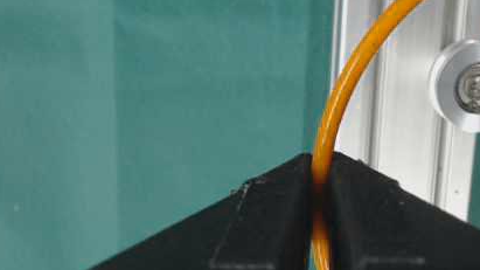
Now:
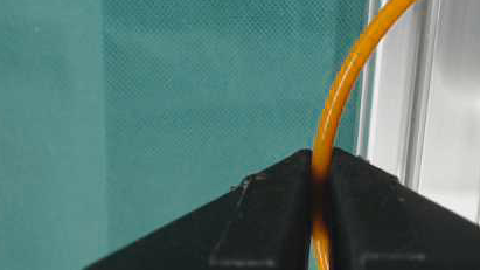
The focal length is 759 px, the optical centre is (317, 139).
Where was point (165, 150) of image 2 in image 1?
[166, 120]
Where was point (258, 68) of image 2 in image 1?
[245, 49]
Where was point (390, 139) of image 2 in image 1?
[356, 104]
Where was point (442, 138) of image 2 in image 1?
[399, 102]
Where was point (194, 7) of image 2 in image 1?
out of view
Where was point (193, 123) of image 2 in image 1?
[190, 96]
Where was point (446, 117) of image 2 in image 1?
[402, 84]
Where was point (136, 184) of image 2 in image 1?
[142, 149]
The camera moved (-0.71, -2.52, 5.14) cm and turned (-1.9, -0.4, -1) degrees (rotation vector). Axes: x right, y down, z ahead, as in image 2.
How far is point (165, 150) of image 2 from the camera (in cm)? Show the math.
Same point in image 1: (166, 120)
Lens distortion: small
Corrected for the turn = (166, 120) rotated by (1.9, 0.4, 1) degrees = (172, 92)
Shift in y = 92 - 150 = -58 px
Pixels from centre = 92 - 139 = -47 px
Depth = (focal length * move down - pixels from centre * move ahead) / shift = (759 * (-2.52) - (-47) * 5.14) / (-58) = (-1912.68 - (-241.58)) / (-58) = -1671.1 / (-58) = 28.8 cm
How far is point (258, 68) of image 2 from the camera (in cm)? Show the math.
Same point in image 1: (245, 49)
Lens distortion: small
Corrected for the turn = (245, 49) rotated by (1.9, 0.4, 1) degrees = (252, 22)
Shift in y = 22 - 68 = -46 px
Pixels from centre = 22 - 139 = -117 px
Depth = (focal length * move down - pixels from centre * move ahead) / shift = (759 * (-2.52) - (-117) * 5.14) / (-46) = (-1912.68 - (-601.38)) / (-46) = -1311.3 / (-46) = 28.5 cm
